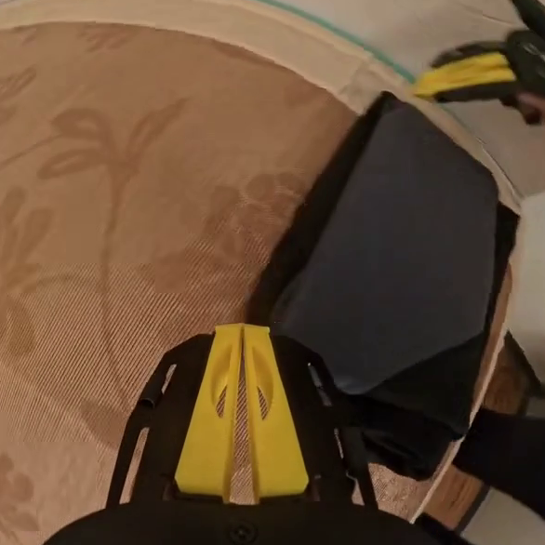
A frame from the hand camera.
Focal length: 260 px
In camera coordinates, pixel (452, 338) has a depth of 208 mm.
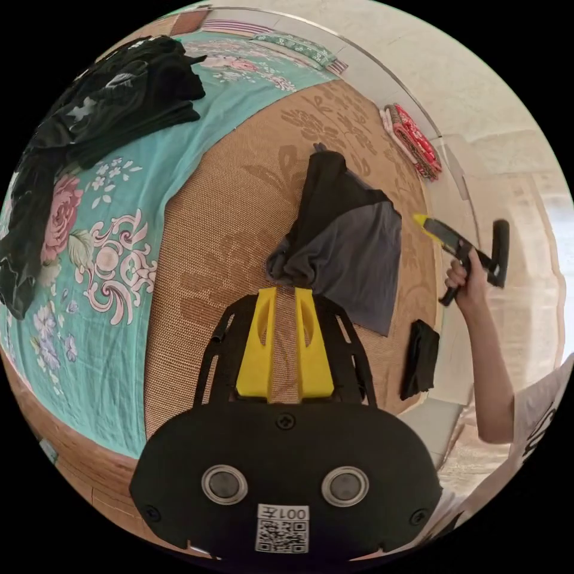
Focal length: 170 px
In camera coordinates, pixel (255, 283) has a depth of 206 mm.
